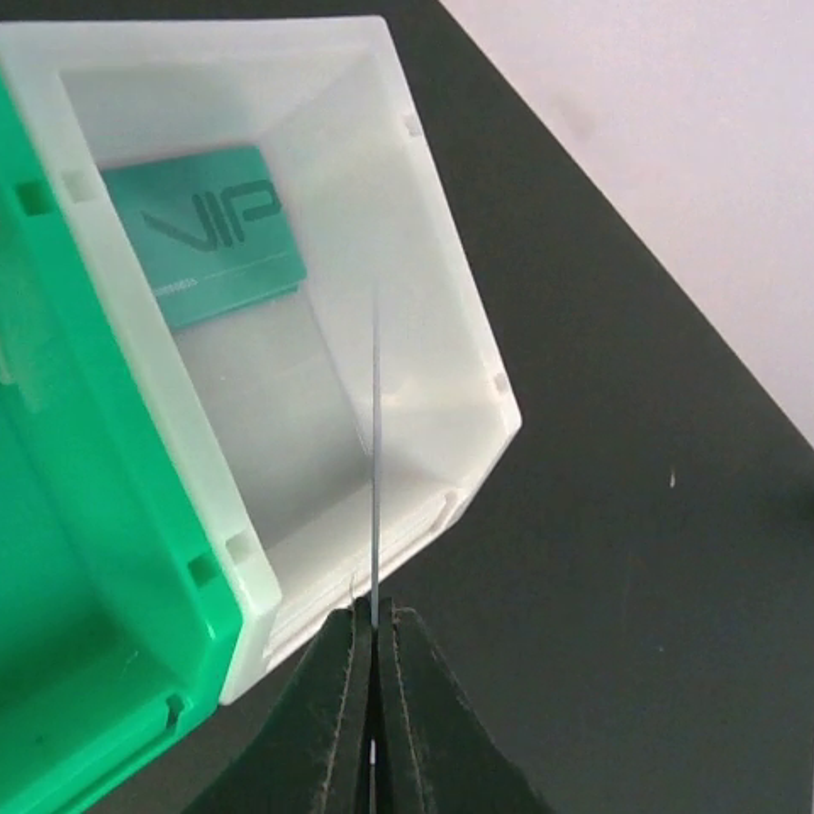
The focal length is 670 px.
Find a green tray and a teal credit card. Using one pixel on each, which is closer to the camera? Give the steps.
Green tray: at (34, 614), depth ≈ 19.8 cm
Teal credit card: at (204, 219), depth ≈ 24.0 cm
Compare the depths: 19.8 < 24.0
Closer to the camera: green tray
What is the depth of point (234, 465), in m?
0.244
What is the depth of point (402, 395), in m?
0.265
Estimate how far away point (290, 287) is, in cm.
26.3
